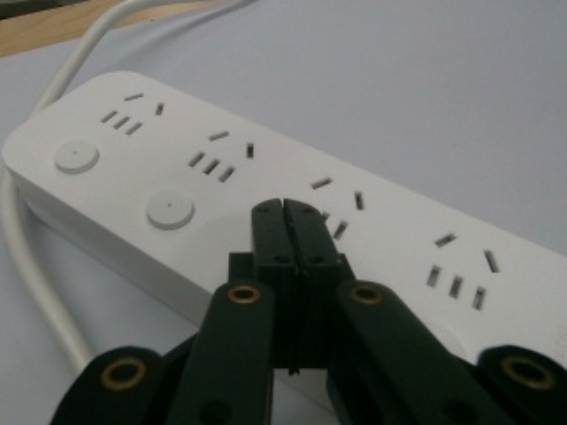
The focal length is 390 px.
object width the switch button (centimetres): 1.5
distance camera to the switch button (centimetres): 11.8
